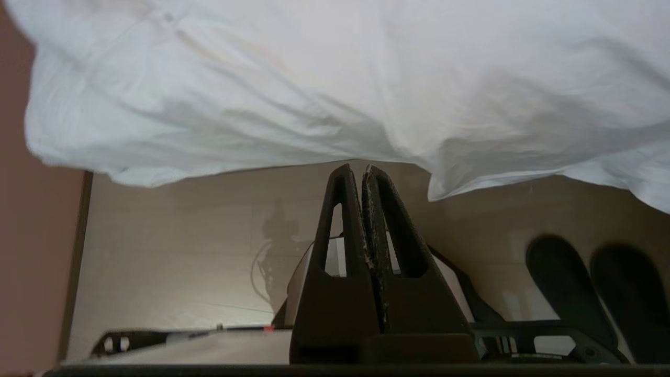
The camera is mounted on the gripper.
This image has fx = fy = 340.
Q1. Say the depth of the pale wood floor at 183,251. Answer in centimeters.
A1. 146.4

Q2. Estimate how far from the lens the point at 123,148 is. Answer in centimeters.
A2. 87.8

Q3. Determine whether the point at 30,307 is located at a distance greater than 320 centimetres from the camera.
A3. No

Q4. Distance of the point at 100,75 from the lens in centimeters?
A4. 69.3

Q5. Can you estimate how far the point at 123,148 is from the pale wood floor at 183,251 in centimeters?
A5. 70.3

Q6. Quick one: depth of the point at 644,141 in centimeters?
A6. 36.4

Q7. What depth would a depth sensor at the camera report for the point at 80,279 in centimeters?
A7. 184.9

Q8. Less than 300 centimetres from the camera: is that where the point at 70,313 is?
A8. Yes

